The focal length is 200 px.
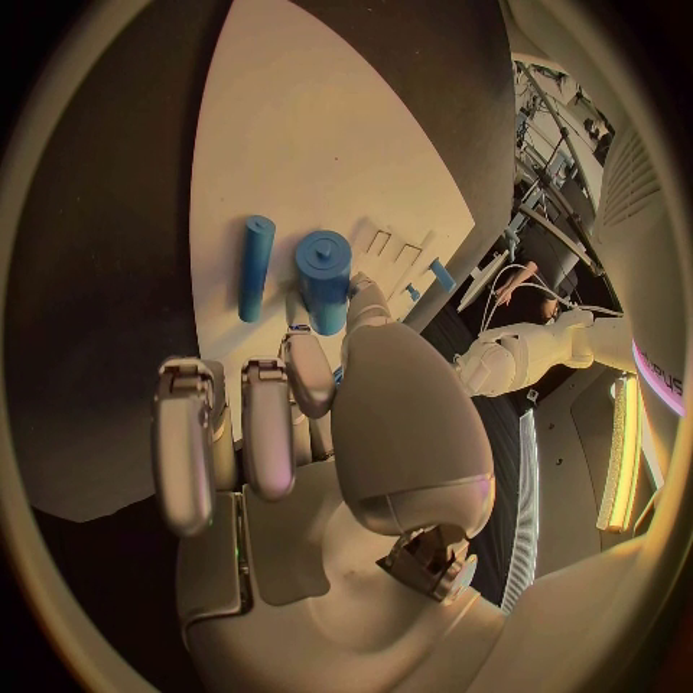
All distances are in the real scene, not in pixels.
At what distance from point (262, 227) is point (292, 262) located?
42 mm

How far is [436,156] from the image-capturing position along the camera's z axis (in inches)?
4.77

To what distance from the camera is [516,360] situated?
30.7 cm

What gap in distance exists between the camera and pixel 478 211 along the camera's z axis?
0.258 metres

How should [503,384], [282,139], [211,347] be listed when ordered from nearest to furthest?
[282,139] → [211,347] → [503,384]

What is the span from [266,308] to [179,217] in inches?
3.06

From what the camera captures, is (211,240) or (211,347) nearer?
(211,240)

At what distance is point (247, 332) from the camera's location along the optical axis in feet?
0.453

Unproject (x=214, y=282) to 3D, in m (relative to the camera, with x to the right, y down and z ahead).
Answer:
(-0.069, -0.027, 0.091)

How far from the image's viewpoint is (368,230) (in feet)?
0.435

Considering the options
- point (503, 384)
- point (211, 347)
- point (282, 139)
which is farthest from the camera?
point (503, 384)

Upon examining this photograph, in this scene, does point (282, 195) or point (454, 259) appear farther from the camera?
point (454, 259)

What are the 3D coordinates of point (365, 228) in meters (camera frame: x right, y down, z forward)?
(0.018, -0.069, 0.134)

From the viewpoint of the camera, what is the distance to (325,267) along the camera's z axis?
0.101 meters

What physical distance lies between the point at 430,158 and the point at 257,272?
0.149 m

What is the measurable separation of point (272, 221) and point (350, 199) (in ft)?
0.168

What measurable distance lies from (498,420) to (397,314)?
7.636 ft

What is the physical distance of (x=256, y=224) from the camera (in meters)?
0.076

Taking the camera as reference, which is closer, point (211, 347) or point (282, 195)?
point (282, 195)

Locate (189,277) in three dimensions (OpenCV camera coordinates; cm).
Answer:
(-8.1, -2.9, 8.3)

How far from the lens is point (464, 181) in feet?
0.553

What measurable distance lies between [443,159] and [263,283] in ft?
0.565

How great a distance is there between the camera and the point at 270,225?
8.1cm
